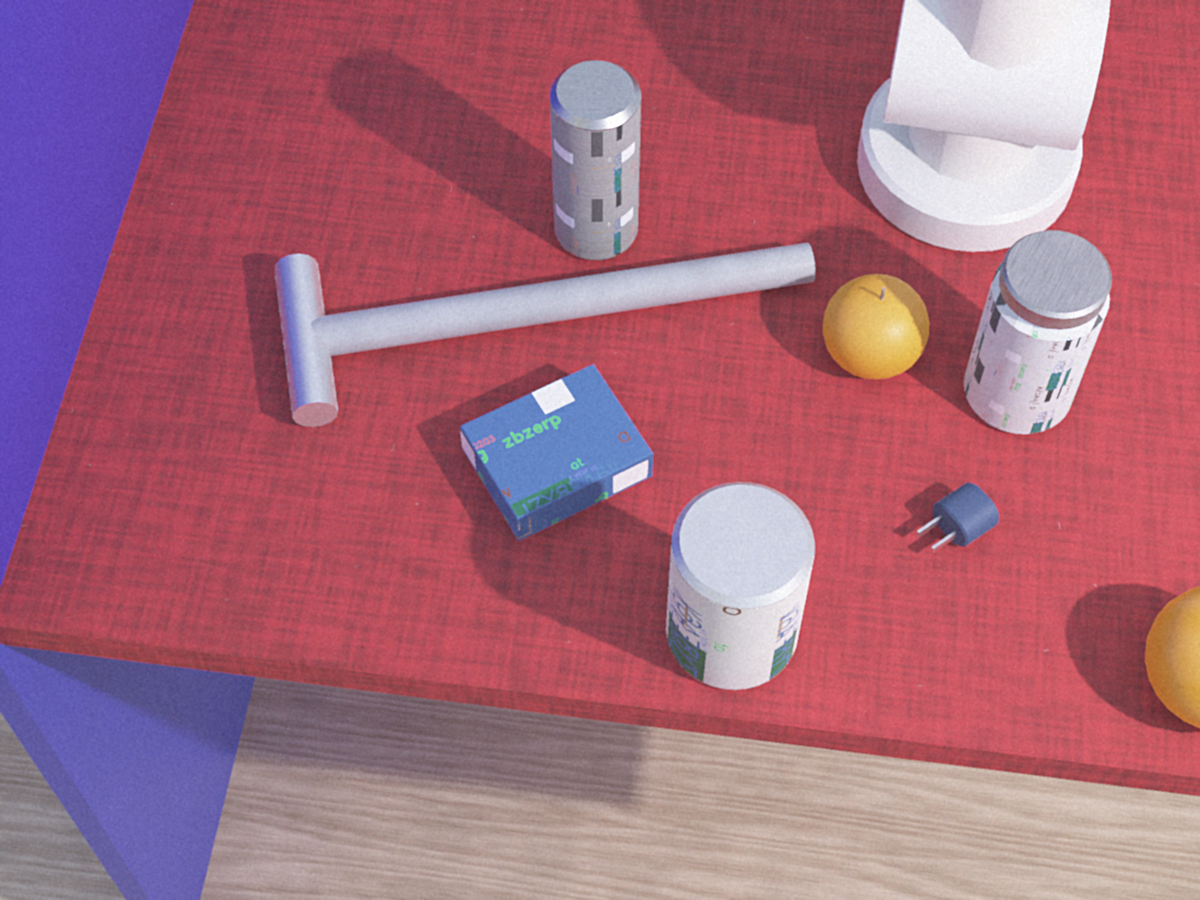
Q1. the depth at the jar at pixel (1037,331)? I need it in cm.
A1. Around 107.6 cm.

Q2. If you measured straight from the box at pixel (556,451) to the can at pixel (595,158) with a ruler, what would you get? I need it in cm.
A2. Around 17.4 cm.

Q3. Compute the depth of the can at pixel (595,158) in camera coordinates. I need it in cm.
A3. Around 114.2 cm.

Q4. Checking: how far is the jar at pixel (1037,331) from the plug at pixel (963,516)? I need it in cm.
A4. Around 11.4 cm.

Q5. In three-dimensional space, how far apart are point (274,719) and point (1094,251)? I need it in cm.
A5. Around 93.8 cm.

Q6. So how far away from us is point (597,531) in this picture? I need it in cm.
A6. Around 113.4 cm.

